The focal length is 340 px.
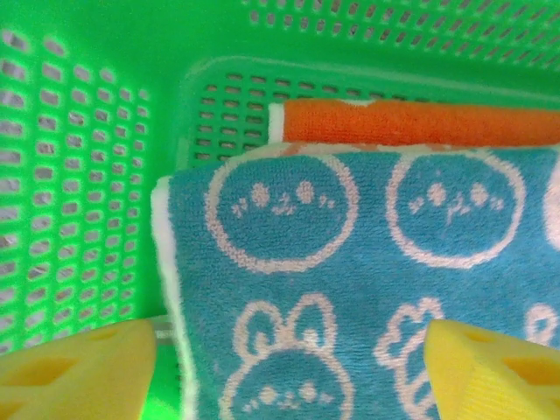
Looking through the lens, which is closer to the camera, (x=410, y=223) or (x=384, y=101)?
(x=410, y=223)

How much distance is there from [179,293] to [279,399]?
0.180ft

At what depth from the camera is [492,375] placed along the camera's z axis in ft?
0.213

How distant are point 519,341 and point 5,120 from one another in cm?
13.4

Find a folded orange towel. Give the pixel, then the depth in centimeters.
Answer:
(420, 122), 15.4 centimeters

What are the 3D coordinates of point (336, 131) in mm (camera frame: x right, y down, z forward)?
(23, -35, 151)

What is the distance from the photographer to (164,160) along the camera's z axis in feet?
0.513

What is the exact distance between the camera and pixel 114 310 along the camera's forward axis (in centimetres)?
13.9

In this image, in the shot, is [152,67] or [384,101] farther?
[384,101]

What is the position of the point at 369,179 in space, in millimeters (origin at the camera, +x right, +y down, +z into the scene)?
(30, -11, 122)

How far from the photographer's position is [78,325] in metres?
0.121

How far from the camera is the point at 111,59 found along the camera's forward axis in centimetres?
11.4

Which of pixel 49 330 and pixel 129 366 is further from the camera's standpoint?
pixel 49 330

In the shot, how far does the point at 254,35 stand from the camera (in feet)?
0.482

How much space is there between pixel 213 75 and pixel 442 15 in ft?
0.322

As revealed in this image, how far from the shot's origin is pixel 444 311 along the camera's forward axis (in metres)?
0.131

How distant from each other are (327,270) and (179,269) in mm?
53

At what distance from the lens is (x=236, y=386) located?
0.420ft
